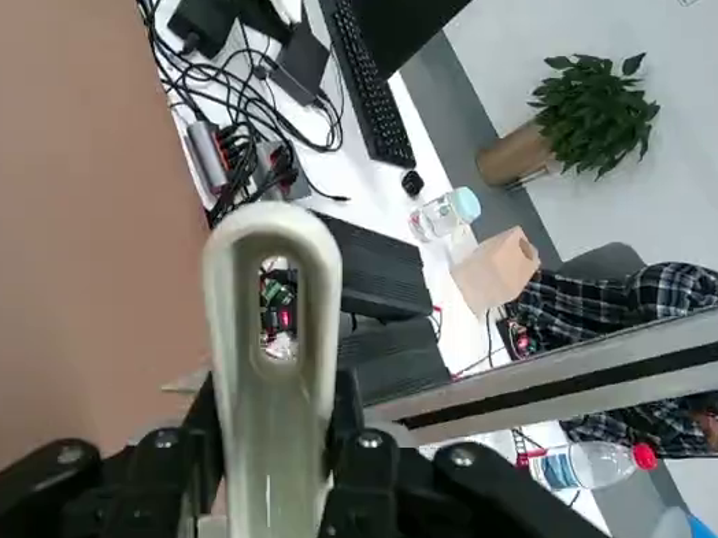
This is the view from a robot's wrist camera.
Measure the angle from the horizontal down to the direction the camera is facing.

37°.

